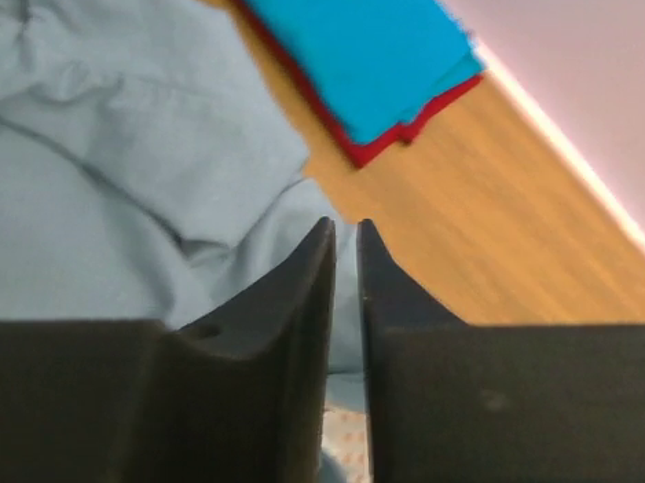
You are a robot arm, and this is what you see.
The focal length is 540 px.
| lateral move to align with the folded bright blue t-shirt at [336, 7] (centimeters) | 2.0 to the left |
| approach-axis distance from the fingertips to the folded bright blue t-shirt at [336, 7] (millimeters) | 322 |
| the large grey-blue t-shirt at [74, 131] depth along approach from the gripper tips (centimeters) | 8.6 |
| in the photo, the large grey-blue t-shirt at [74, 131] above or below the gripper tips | above |
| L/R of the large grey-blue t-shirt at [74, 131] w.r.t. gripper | left |
